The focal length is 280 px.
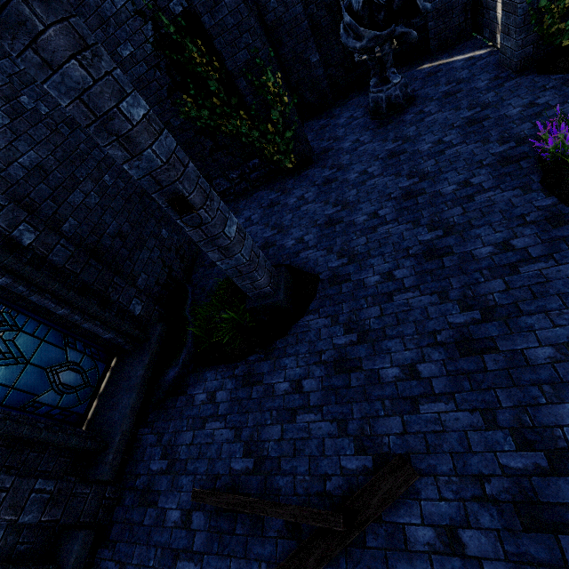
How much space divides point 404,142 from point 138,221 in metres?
5.96

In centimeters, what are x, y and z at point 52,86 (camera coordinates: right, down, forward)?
(-197, -167, 241)

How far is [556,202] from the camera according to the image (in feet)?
12.5

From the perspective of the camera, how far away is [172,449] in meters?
4.30

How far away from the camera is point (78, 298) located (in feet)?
13.9

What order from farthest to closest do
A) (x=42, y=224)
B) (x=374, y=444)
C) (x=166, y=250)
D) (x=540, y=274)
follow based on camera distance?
(x=166, y=250) → (x=42, y=224) → (x=540, y=274) → (x=374, y=444)

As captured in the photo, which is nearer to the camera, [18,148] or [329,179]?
[18,148]

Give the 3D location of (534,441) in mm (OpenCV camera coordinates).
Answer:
(2261, 1418, 2570)

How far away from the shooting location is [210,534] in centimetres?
336

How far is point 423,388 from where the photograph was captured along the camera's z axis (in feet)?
10.6

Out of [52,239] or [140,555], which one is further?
[52,239]

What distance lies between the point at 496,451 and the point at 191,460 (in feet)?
12.1

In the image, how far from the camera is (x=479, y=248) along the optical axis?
12.9 feet

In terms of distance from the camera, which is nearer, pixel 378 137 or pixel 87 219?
pixel 87 219

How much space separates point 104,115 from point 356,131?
21.5 feet

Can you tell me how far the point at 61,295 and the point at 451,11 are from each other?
35.5ft

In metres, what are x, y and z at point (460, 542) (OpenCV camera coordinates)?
(1.49, 2.20, 2.42)

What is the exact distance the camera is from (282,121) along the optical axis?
21.8 feet

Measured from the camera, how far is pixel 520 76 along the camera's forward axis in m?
5.70

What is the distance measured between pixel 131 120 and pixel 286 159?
5237 millimetres

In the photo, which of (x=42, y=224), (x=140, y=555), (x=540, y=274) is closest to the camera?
(x=540, y=274)

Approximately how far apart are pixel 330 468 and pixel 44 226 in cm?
517

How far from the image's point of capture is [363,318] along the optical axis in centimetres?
411
